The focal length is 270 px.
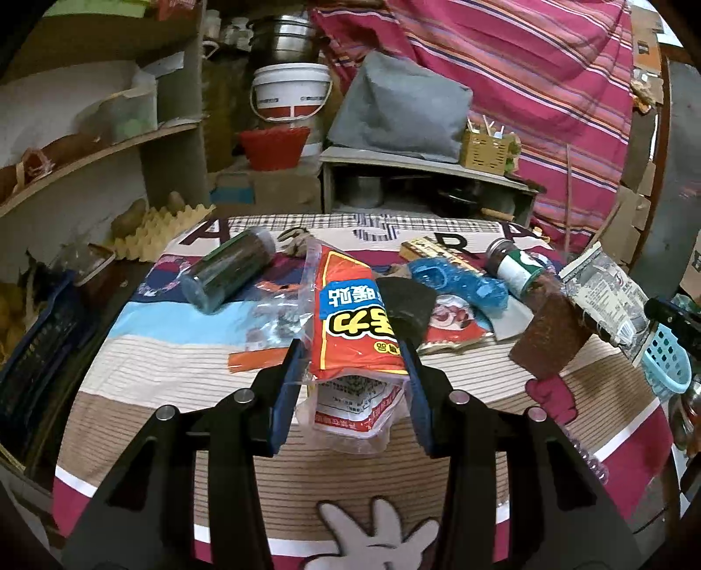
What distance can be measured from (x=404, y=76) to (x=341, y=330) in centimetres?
91.9

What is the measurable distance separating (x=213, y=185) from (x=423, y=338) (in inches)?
29.73

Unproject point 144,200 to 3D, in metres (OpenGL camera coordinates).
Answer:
(-0.641, 0.247, -0.638)

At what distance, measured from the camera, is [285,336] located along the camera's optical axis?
0.262 metres

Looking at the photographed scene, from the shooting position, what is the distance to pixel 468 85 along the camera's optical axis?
34.18 inches

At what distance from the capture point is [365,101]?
2.621 feet

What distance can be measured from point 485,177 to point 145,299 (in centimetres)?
89.4

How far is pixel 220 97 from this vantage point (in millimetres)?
696

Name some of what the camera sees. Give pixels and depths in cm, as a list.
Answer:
- dark green canister [228, 272]: 29.3 cm
- white bucket [292, 90]: 76.2 cm
- orange snack bag [351, 325]: 11.7 cm
- brown block [552, 338]: 19.5 cm
- flat red wrapper [451, 325]: 27.0 cm
- patterned cloth [175, 351]: 23.4 cm

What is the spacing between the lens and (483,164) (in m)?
0.770

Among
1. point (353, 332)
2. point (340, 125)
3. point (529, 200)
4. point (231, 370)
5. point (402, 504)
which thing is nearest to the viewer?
point (353, 332)

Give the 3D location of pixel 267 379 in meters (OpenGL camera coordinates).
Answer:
(-0.029, -0.035, -0.087)

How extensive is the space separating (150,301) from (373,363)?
0.327 m

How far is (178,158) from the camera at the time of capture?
62.7cm

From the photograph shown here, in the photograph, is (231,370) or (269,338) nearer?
(231,370)

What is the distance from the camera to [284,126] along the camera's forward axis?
2.737 feet

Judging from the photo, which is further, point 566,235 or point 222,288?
point 566,235

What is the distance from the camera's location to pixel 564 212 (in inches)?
45.16
